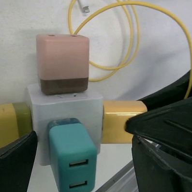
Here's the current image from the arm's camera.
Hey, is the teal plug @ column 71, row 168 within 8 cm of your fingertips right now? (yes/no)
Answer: yes
